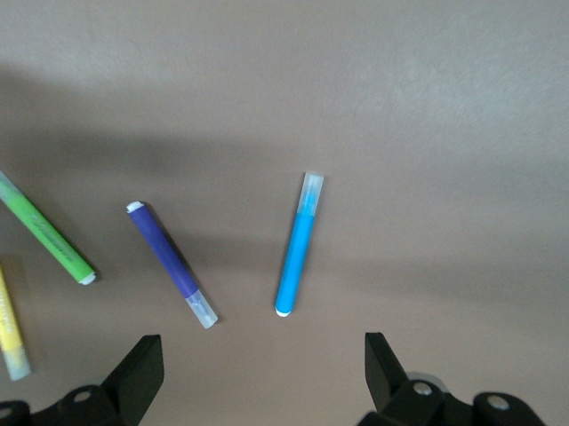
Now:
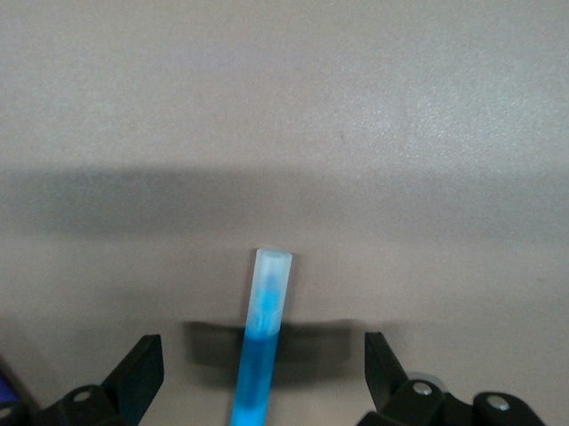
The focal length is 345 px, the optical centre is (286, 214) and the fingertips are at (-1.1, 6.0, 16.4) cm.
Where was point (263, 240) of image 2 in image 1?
[309, 167]
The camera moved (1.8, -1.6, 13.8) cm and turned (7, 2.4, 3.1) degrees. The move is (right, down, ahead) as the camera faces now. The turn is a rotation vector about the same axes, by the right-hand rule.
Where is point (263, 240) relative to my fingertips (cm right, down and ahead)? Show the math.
Match in image 1: (309, 167)
Lens distortion: small
With the camera's turn undone = (309, 167) rotated by (-7, -2.4, -3.1) degrees = (293, 209)
Shift in y = 209 − 240 = -31 px
Pixels from centre = 209 − 214 = -5 px
Depth = (focal length × move down − pixels from centre × move ahead) ÷ shift = (345 × (-1.6) − (-5) × 13.8) ÷ (-31) = (-552 − (-69)) ÷ (-31) = -483 ÷ (-31) = 15.6 cm
Right of the camera = (x − centre x) × depth ÷ focal length = (263 − 286) × 15.6 ÷ 345 = -1.0 cm
Down from the camera = (y − centre y) × depth ÷ focal length = (240 − 214) × 15.6 ÷ 345 = 1.2 cm
From the fingertips = (right, down, depth) − fingertips = (-1.0, 1.2, 15.6) − (-1.1, 6.0, 16.4) = (0.1, -4.8, -0.8) cm
Between the fingers? no
